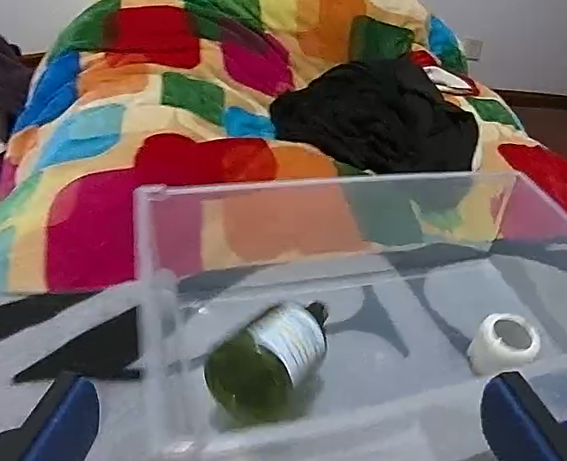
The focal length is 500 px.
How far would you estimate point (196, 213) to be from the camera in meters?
0.276

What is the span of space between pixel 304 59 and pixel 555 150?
1465 mm

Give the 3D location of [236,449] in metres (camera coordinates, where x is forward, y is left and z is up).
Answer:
(0.149, 0.015, -0.070)

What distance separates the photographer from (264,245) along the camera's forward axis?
0.299 m

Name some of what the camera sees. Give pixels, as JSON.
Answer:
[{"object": "clear plastic box", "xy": [162, 284]}, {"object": "green glass bottle", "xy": [267, 370]}]

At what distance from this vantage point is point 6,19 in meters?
1.425

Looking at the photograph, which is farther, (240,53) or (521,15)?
(521,15)

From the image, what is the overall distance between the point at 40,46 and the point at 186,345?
65.28 inches

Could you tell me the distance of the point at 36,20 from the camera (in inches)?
57.77

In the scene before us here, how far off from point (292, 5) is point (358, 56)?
6.06 inches

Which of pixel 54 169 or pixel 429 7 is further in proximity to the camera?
pixel 429 7

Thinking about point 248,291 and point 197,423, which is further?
point 248,291

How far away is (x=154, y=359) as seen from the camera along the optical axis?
0.170 meters

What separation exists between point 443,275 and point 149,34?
61.8 cm

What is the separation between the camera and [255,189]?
0.278 metres

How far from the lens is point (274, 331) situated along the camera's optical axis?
219 millimetres

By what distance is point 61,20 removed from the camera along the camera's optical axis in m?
1.495

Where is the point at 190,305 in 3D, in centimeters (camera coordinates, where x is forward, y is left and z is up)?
(30.0, 5.7, -4.6)
